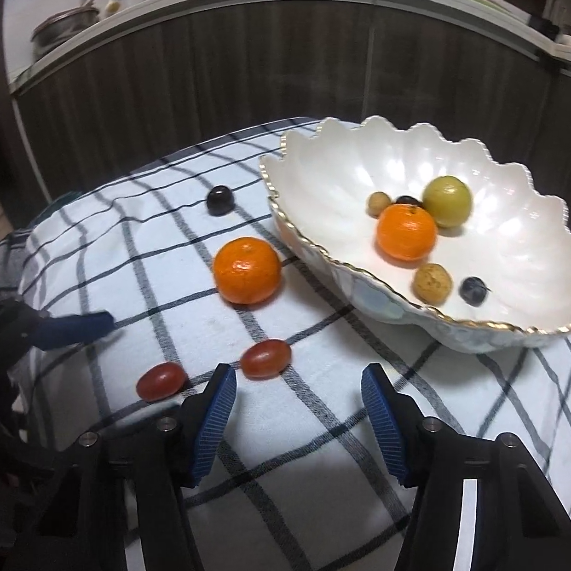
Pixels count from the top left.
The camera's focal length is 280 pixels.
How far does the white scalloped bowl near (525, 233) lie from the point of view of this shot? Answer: Roughly 0.21 meters.
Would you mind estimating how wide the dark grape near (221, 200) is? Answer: Roughly 0.03 meters.
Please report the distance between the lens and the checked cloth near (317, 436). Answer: Roughly 0.13 meters.
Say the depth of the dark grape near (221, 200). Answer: Roughly 0.24 meters.
